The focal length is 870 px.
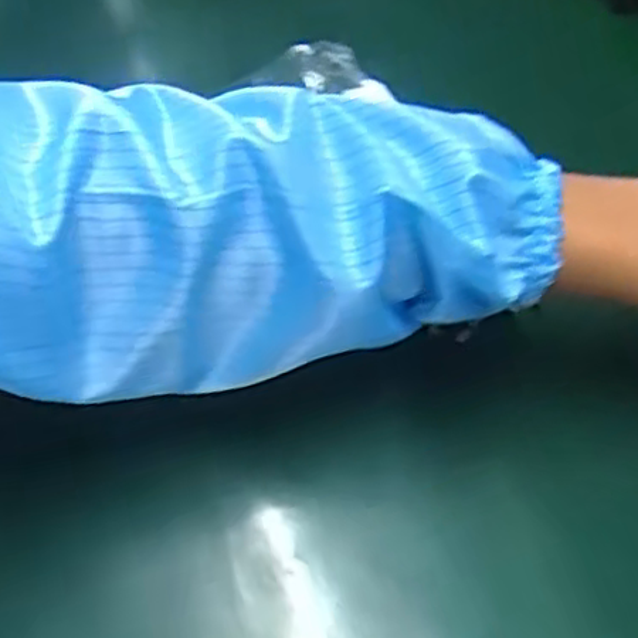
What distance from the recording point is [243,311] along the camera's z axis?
30.1 centimetres

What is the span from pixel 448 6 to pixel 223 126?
37.6 cm

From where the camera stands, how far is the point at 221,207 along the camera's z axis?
27.6 cm

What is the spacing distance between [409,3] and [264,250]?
1.258 ft

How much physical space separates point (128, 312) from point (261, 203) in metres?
0.056

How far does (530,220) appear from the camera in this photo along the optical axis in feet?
1.001

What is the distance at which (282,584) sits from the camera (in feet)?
1.068

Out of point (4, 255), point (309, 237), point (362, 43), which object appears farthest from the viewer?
point (362, 43)

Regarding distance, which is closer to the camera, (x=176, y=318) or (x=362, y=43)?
(x=176, y=318)

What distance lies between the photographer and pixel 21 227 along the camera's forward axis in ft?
0.810

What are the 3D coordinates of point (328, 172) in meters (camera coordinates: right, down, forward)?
(0.003, -0.049, 0.290)

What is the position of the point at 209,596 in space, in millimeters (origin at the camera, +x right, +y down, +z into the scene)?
(-42, 106, 337)

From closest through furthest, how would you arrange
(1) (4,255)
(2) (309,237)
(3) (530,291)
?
(1) (4,255), (2) (309,237), (3) (530,291)

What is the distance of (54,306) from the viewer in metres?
0.262

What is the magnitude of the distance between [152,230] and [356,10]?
0.400 metres

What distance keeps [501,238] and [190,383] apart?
12.1cm

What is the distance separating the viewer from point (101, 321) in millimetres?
282

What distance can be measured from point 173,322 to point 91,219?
0.140ft

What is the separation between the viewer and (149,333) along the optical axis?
0.938 ft

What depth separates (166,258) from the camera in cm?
27.8

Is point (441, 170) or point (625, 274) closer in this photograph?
point (441, 170)

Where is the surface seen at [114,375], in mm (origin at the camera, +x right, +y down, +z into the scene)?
(-67, 18, 290)

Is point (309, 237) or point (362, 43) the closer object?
point (309, 237)
